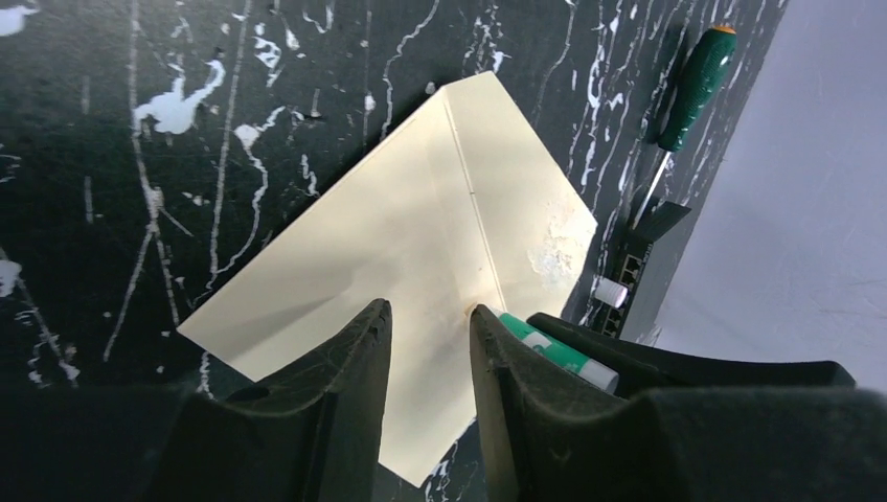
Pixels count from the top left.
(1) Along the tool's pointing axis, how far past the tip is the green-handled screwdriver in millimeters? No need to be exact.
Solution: Roughly 218 mm
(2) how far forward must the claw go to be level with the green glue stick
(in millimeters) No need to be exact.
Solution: Roughly 17 mm
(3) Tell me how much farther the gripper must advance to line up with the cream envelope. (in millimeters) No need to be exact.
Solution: Roughly 50 mm
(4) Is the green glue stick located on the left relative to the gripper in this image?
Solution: No
